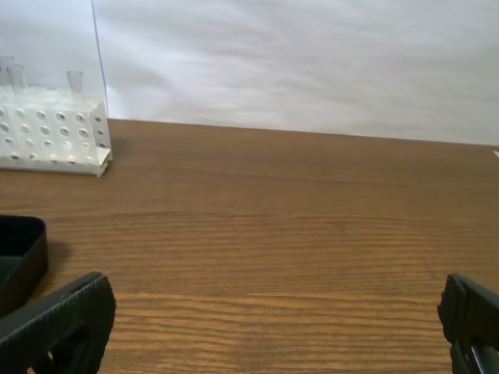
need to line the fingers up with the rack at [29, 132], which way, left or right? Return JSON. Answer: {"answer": "left"}
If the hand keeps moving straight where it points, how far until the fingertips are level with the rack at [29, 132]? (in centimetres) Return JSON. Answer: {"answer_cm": 30.9}
